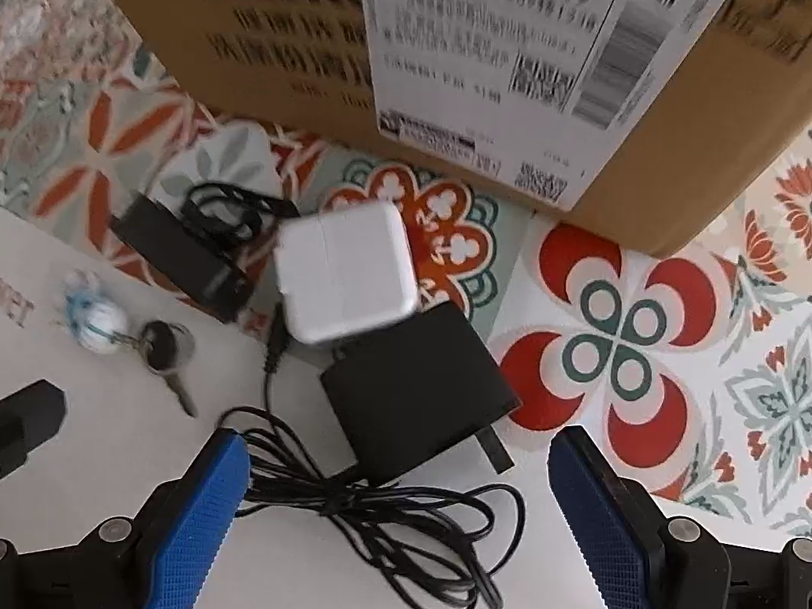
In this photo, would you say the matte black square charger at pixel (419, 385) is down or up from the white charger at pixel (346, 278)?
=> Down.
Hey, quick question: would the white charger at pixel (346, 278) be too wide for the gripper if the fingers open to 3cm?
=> Yes.
